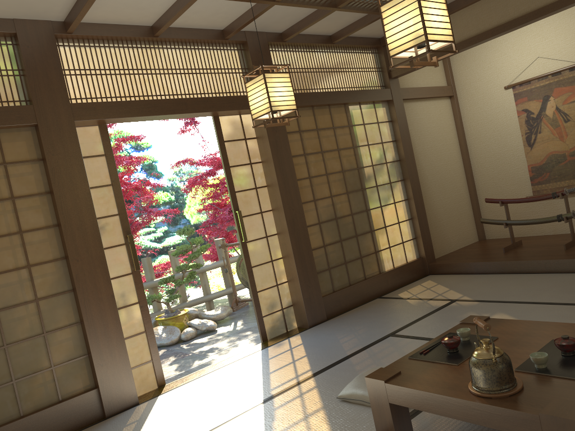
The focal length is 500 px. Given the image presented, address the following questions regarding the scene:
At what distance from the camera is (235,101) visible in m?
4.70

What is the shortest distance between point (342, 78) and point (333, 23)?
28.0 inches

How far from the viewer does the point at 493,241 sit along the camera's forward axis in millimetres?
6812

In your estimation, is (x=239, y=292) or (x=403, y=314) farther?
(x=239, y=292)

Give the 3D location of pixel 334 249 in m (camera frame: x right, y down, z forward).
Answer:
(0.51, 0.37, 5.41)

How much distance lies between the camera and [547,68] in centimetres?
607

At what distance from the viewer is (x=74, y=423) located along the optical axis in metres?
3.60

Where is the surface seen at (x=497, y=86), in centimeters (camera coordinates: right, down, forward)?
(277, -171, 658)

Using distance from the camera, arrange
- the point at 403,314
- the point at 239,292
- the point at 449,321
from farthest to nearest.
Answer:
the point at 239,292
the point at 403,314
the point at 449,321

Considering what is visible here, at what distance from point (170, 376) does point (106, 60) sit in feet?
9.47

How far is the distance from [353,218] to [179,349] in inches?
97.0

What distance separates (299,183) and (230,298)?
3121 mm

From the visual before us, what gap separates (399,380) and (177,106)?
2997 mm

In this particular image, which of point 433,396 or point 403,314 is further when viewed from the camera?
point 403,314

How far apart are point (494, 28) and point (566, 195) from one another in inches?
78.1

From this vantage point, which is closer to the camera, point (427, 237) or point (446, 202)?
point (427, 237)

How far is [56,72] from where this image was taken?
12.2 ft

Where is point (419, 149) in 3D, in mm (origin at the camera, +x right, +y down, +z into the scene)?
(1716, -860, 6488)

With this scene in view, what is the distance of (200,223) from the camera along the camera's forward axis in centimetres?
1117

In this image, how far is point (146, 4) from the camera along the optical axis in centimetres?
382

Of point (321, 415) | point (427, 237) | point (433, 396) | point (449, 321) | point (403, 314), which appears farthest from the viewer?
point (427, 237)

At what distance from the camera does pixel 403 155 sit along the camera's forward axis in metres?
6.19

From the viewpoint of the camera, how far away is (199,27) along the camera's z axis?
4.52m
